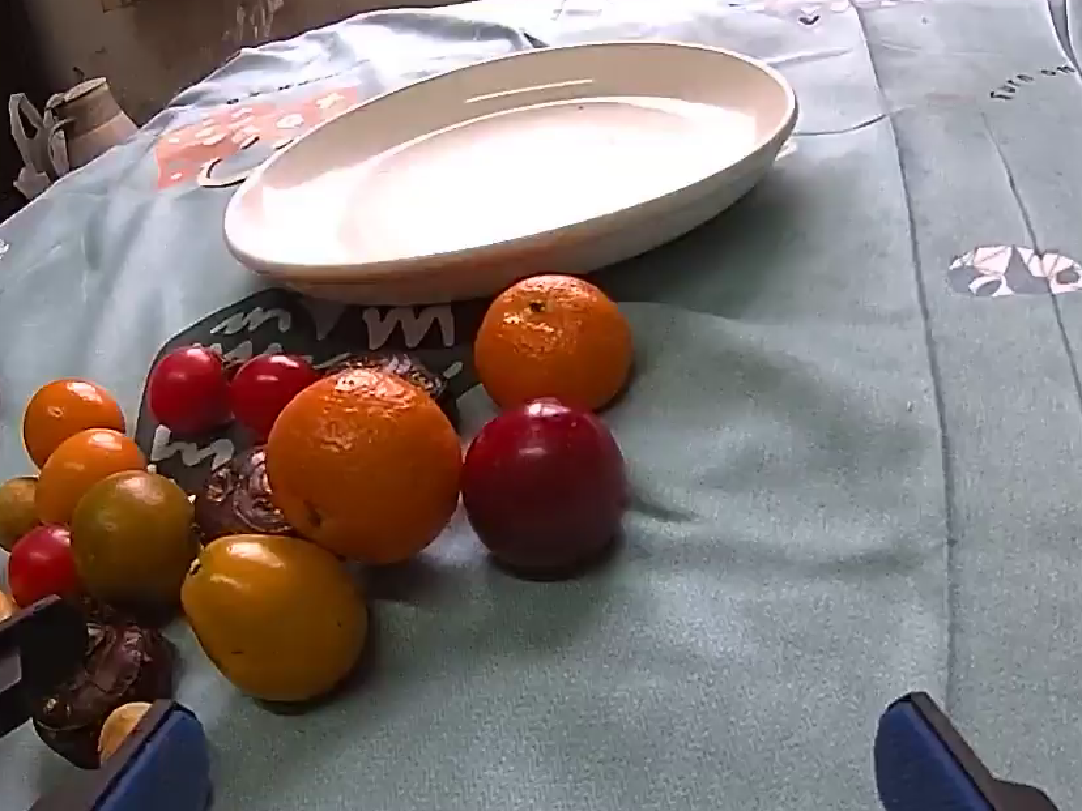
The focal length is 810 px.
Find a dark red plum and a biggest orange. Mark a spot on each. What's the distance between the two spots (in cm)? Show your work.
Dark red plum: pixel (544, 486), depth ~ 17.7 cm
Biggest orange: pixel (363, 466), depth ~ 17.1 cm
Offset in the image plane ~ 3.9 cm
Depth offset = 17.7 - 17.1 = 0.6 cm
Straight-line distance = sqrt(offset in the image plane**2 + depth offset**2) = sqrt(3.9**2 + 0.6**2) = 3.9 cm
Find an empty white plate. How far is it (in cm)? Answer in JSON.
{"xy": [511, 173], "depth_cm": 35.4}
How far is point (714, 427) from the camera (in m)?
0.210
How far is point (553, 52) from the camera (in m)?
0.414
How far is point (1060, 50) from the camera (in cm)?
37.4
